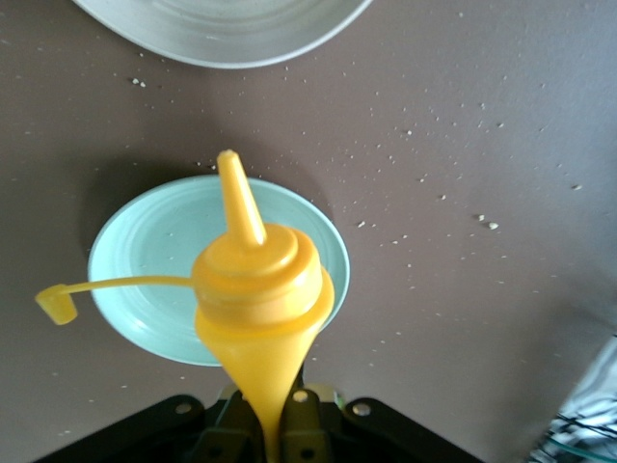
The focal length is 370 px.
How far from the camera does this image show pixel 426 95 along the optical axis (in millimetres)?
256

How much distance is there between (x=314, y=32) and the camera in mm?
203

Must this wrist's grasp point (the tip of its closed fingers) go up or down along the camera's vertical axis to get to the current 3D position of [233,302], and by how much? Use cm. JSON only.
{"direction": "up", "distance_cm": 4.1}

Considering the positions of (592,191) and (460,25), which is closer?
(460,25)

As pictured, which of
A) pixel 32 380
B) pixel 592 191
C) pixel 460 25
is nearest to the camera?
pixel 460 25

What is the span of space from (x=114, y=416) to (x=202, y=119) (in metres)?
0.367

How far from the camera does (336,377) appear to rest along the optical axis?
0.440 meters

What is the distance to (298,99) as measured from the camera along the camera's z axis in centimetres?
24.4

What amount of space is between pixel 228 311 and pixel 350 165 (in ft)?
0.641

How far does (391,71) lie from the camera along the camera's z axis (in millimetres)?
243

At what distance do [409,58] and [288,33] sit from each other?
3.27 inches

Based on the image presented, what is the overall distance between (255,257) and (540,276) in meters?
0.379

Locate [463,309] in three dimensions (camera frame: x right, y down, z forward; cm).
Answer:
(16.4, 8.2, 40.0)

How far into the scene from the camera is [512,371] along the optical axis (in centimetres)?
49.4

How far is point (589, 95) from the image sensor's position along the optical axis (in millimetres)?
274

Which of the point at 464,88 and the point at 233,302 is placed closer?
the point at 233,302

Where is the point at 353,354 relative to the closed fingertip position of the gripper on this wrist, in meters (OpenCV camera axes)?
(0.058, 0.076, 0.253)

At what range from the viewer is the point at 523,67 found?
0.254 metres

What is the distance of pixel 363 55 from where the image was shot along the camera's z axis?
235 mm

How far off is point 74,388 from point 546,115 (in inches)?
19.62

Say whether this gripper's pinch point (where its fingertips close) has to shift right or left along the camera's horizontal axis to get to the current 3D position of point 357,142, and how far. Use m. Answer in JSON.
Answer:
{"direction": "right", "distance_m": 0.044}

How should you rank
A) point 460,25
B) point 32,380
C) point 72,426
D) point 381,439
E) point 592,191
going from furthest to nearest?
point 72,426 > point 32,380 > point 592,191 > point 460,25 > point 381,439

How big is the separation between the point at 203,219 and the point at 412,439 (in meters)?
0.220

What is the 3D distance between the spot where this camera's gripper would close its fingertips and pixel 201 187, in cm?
13.8

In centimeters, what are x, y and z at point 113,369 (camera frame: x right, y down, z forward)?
(-20.0, 13.8, 37.3)

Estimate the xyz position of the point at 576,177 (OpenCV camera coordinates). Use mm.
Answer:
(228, -48, 318)

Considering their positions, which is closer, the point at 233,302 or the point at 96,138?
the point at 233,302
